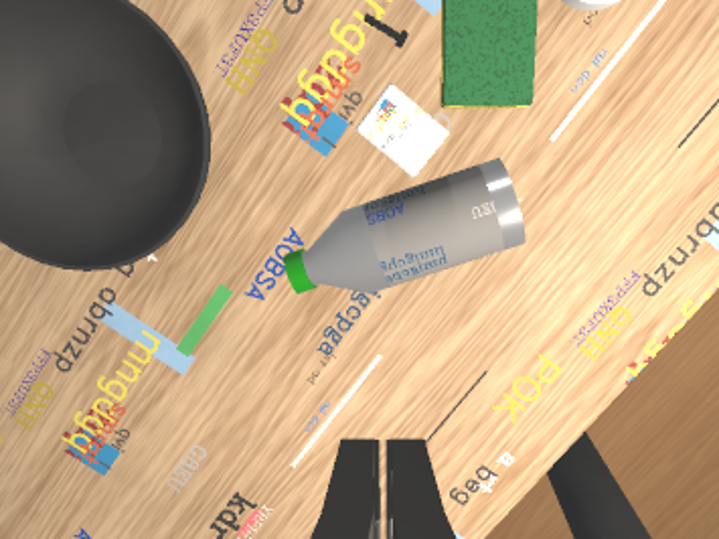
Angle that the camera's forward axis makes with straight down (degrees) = 13
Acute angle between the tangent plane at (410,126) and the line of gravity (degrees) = 90
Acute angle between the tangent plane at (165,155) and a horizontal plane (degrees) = 10
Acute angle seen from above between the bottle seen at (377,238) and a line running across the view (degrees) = 20
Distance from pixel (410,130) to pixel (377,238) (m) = 0.105
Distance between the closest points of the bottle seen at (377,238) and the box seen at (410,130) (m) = 0.012
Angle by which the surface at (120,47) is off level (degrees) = 40
